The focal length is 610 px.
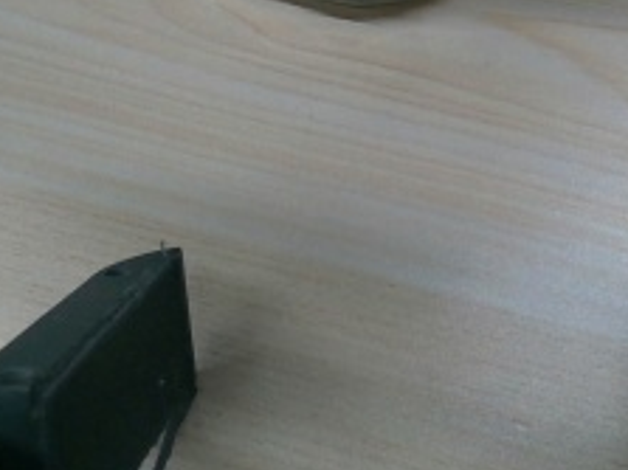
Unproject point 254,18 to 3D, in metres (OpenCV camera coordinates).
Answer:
(-0.013, -0.049, 0.142)

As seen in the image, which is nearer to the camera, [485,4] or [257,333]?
[257,333]

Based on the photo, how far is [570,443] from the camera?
89 mm

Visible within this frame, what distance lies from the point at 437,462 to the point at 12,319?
0.08 meters

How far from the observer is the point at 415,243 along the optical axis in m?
0.11

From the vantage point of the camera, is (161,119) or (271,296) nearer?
(271,296)

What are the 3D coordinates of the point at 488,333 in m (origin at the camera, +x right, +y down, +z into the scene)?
(0.029, 0.016, 0.099)

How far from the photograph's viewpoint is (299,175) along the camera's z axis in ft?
0.39

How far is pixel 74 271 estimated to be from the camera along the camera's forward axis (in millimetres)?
115

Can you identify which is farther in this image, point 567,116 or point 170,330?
point 567,116

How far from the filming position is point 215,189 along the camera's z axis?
4.73 inches

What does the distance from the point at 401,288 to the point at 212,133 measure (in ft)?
0.17

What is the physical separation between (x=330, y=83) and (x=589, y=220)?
2.36 inches

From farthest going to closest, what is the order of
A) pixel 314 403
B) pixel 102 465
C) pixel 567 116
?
pixel 567 116, pixel 314 403, pixel 102 465

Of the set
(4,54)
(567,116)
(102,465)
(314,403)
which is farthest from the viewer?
(4,54)

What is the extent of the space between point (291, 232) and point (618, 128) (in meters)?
0.07

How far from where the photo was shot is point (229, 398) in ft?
0.33

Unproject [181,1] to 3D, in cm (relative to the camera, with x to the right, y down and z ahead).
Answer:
(-3.0, -5.4, 14.7)

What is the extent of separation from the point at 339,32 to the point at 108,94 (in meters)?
0.05

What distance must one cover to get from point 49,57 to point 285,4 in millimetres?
53

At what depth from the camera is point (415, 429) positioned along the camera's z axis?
94mm

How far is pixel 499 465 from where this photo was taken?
0.293 feet

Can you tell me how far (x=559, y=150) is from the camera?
0.378 feet
